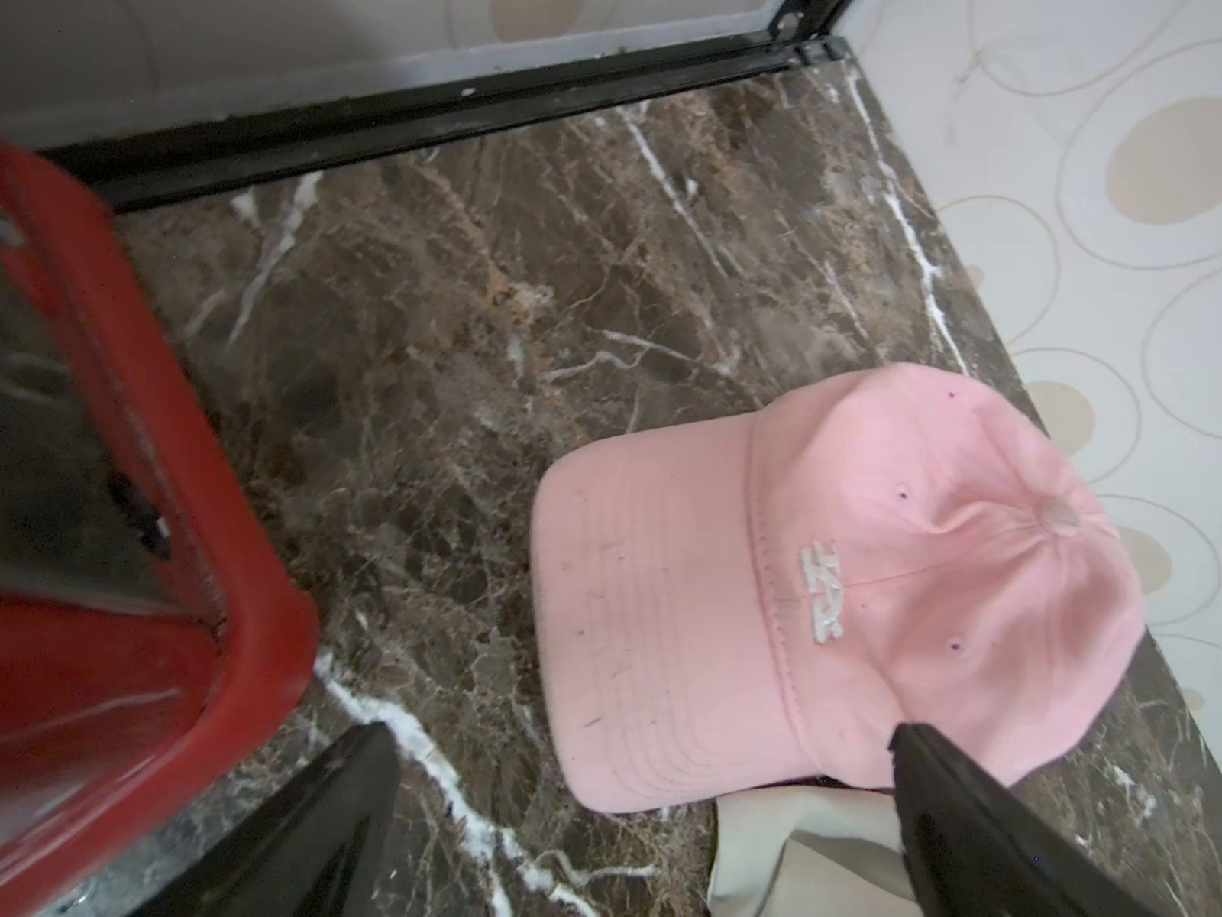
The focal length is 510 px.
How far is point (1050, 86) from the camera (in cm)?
30.5
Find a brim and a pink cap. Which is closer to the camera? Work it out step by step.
Brim: at (663, 689), depth ~ 15.8 cm
Pink cap: at (841, 565), depth ~ 18.2 cm
Comparison: 15.8 < 18.2
Answer: brim
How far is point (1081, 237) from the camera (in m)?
0.324
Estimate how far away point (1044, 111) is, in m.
0.312
